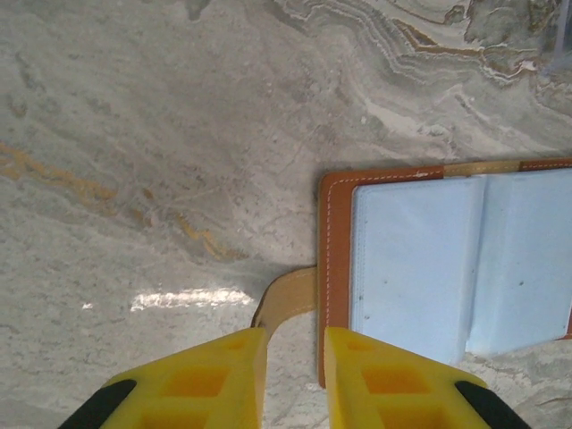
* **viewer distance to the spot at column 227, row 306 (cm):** 14.8
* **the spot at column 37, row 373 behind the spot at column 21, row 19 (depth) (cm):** 2.9
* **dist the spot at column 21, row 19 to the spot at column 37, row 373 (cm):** 12.5
